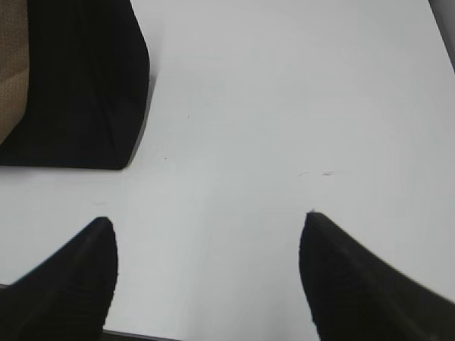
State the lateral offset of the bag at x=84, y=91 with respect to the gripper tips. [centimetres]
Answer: 10.1cm left
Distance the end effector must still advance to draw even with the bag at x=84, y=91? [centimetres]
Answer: ~21.5cm
